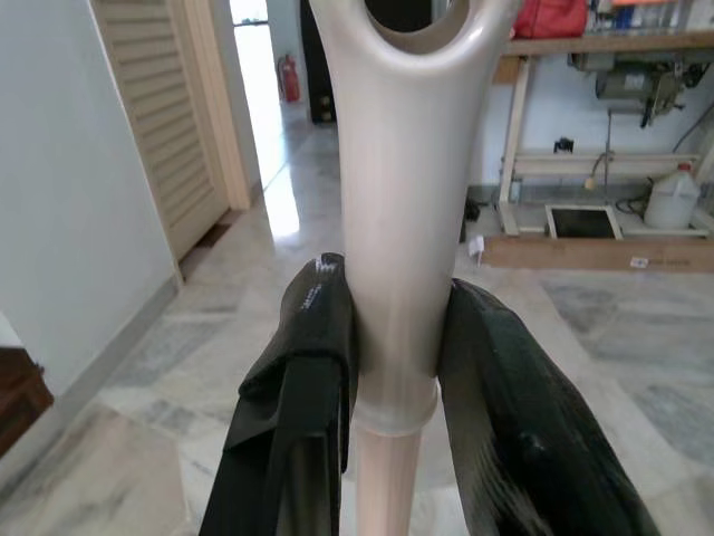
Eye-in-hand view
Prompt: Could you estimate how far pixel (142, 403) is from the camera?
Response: 110.2 cm

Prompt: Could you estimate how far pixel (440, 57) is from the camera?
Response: 6.0 cm

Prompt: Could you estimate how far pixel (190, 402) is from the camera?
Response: 109.7 cm

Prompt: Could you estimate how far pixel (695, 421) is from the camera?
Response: 97.5 cm

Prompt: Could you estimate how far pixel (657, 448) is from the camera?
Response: 92.8 cm

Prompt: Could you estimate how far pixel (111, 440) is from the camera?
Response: 101.0 cm

